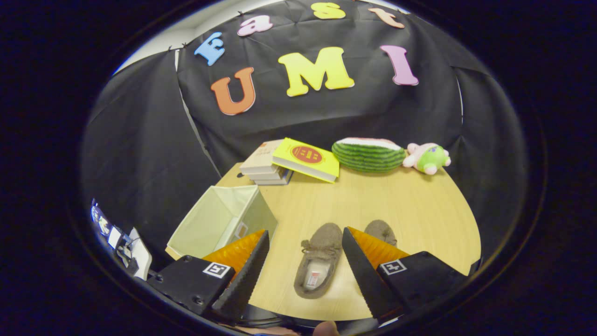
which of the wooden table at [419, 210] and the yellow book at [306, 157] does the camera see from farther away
yellow book

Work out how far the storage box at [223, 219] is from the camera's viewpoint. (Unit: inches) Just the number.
18

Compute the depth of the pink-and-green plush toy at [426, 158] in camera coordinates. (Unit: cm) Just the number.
44

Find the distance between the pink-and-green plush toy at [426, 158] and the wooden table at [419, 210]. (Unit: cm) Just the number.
24

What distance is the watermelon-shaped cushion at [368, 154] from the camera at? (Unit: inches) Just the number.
20

